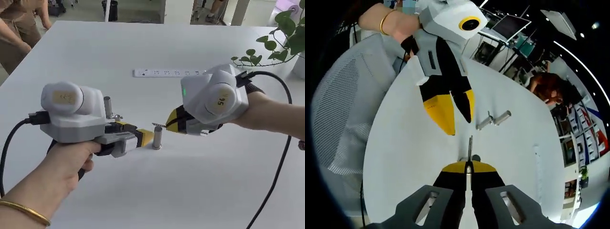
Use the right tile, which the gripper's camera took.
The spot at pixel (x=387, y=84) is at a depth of 9.1 inches.
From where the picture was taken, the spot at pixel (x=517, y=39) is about 49.8 inches away.
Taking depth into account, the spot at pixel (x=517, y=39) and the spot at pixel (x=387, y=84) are 81.4 inches apart.
